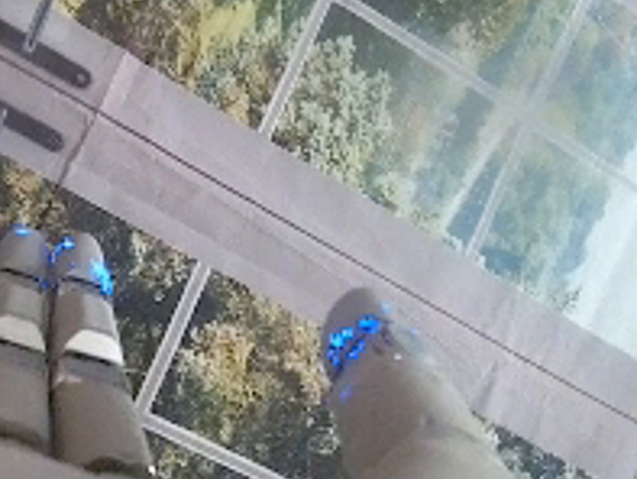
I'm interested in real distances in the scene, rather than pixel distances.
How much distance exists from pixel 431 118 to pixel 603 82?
156mm

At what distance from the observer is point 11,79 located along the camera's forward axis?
1.526 feet

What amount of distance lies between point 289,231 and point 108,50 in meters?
0.18

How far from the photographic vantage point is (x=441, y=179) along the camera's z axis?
0.62 m

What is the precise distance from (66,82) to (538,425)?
0.47m

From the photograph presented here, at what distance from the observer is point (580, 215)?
676 millimetres

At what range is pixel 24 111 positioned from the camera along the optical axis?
18.51 inches

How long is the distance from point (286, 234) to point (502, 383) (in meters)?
0.22

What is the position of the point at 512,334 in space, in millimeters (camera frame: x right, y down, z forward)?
(148, 73, 655)

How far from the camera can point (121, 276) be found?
1.661 ft

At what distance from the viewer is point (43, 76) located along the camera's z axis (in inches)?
18.74

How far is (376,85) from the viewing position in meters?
0.59

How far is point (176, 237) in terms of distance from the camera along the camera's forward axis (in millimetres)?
525

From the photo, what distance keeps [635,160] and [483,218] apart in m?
0.14

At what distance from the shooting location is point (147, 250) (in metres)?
0.52

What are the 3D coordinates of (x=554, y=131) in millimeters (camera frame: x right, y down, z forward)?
(179, -80, 662)

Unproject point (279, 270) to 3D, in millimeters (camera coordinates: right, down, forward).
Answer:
(-34, 22, 564)
